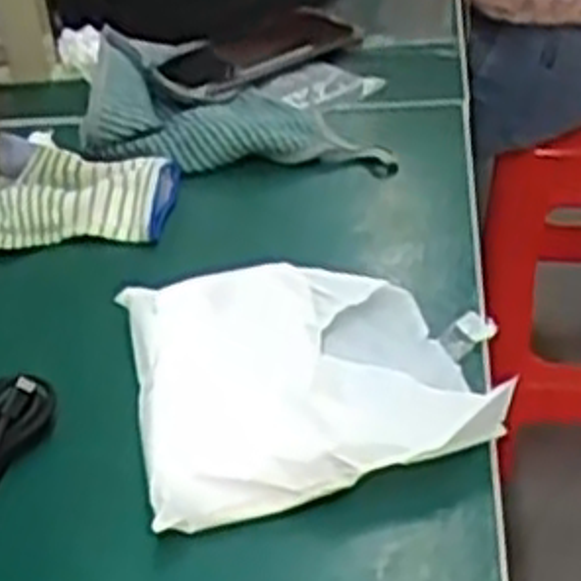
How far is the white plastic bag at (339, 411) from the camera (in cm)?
62.9
